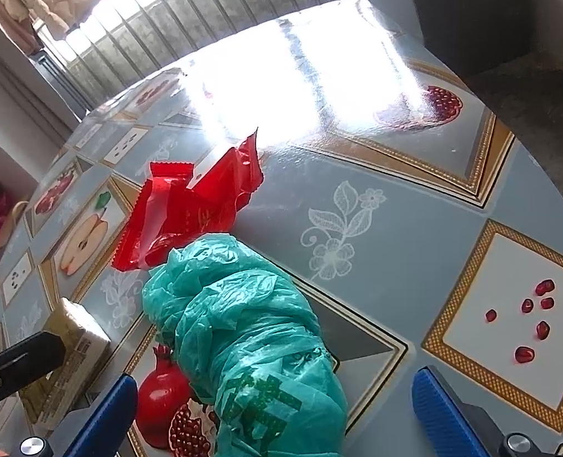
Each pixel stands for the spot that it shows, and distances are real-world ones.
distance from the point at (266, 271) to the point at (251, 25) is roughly 2474 millimetres
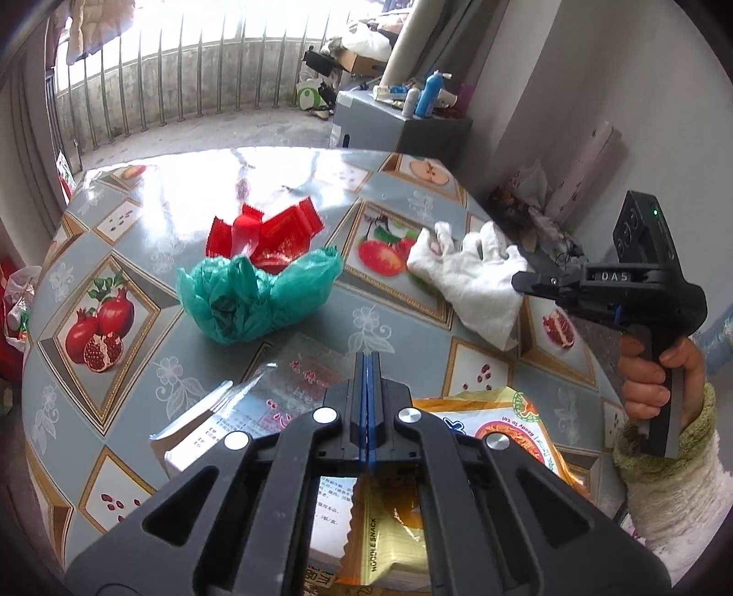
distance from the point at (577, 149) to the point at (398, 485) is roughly 1834 millimetres
